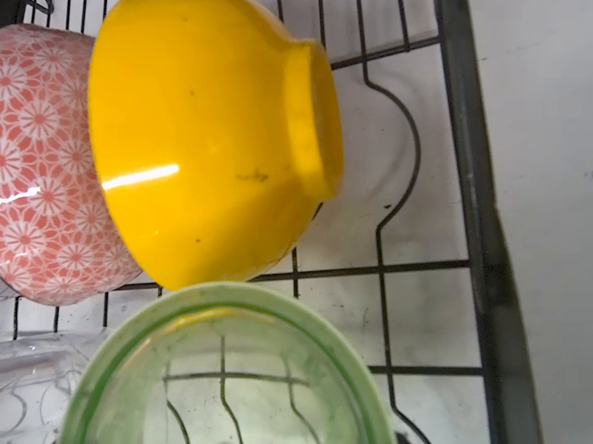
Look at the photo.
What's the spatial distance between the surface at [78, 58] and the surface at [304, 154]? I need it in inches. 3.5
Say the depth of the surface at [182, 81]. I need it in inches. 4.4
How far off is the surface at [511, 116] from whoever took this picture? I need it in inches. 7.5
